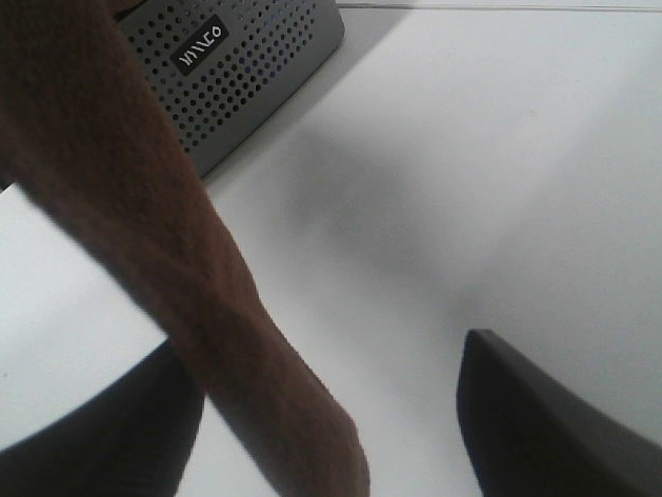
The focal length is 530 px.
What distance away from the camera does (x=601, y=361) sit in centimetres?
22.0

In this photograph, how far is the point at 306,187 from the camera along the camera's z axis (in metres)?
0.342

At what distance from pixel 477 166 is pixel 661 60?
11.2 cm

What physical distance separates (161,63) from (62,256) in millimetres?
178

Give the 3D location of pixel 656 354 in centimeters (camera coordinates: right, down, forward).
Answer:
(12.9, 4.2, 21.3)

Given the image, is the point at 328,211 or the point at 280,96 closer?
the point at 328,211

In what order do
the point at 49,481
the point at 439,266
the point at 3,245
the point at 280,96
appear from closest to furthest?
the point at 49,481
the point at 439,266
the point at 280,96
the point at 3,245

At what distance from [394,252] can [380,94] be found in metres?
0.132

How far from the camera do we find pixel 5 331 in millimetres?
392

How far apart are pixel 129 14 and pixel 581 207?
271 millimetres

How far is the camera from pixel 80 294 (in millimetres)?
378

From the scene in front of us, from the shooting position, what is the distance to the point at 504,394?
0.096 m

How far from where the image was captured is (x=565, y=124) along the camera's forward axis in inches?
11.33

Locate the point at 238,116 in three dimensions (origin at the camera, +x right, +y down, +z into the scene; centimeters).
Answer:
(-6.8, -9.7, 38.3)

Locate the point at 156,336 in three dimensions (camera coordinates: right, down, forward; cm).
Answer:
(-10.8, 5.4, 32.7)

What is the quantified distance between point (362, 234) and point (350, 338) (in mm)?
64

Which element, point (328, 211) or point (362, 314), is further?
point (328, 211)

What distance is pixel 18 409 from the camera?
0.343 m

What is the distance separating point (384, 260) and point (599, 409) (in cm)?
12.2

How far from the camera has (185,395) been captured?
4.21 inches

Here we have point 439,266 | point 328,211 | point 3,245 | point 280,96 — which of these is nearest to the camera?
point 439,266

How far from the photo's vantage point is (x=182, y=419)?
0.106m

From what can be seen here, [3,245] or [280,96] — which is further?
[3,245]
